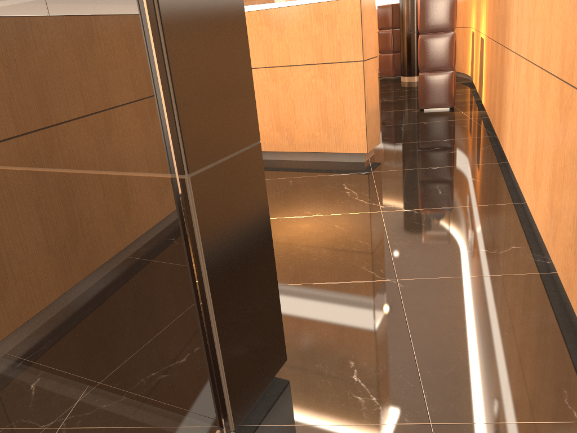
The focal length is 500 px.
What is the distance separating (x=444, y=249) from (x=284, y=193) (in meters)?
1.62

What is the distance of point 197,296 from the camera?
1458mm

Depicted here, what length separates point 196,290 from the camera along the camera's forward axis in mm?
1451

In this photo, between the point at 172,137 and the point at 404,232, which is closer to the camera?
the point at 172,137

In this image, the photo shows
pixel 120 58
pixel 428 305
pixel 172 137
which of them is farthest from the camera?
pixel 428 305

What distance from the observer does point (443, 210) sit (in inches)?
135

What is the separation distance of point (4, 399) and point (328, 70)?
4160mm

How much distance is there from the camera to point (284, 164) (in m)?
4.99

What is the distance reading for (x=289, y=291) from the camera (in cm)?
260

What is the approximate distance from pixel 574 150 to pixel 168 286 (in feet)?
5.56

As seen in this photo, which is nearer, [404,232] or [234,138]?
[234,138]

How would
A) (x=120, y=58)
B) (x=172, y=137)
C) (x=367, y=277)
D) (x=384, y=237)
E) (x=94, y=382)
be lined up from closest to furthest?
(x=94, y=382) < (x=120, y=58) < (x=172, y=137) < (x=367, y=277) < (x=384, y=237)

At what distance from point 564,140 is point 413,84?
782 centimetres

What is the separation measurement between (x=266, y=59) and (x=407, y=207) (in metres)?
2.17

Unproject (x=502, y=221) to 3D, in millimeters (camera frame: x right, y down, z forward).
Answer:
(1352, 30, 3159)

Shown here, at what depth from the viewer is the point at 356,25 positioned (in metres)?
4.29

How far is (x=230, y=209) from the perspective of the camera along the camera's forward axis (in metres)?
1.53

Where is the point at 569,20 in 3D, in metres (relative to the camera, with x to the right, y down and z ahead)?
(1.19, -0.83, 2.11)

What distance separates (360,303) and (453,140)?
3.34 metres

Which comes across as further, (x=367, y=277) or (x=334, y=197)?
(x=334, y=197)

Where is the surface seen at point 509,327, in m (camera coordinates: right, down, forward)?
(0.94, 0.47, 2.12)

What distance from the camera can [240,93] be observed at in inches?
60.5

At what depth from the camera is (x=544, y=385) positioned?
5.83 feet
